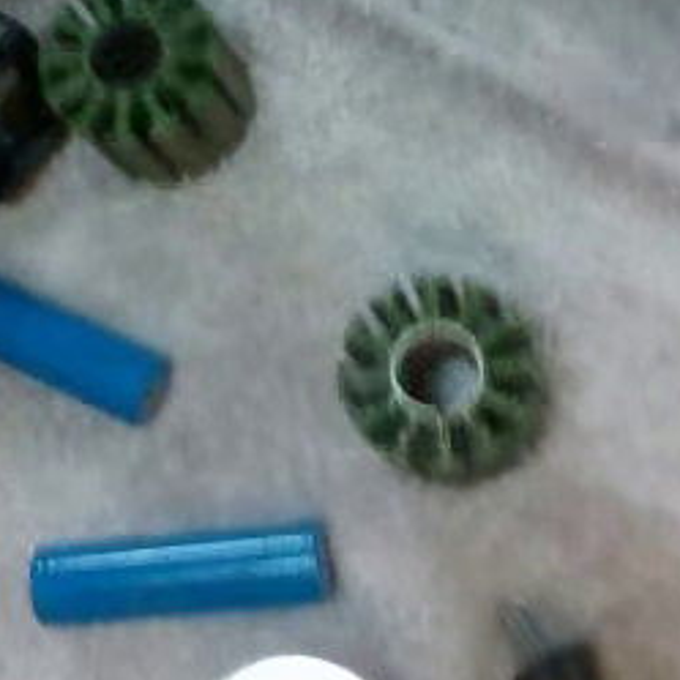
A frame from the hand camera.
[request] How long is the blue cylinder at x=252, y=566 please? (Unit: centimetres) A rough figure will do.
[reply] ~6cm
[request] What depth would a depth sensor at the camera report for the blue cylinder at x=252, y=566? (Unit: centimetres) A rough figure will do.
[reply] ~35cm
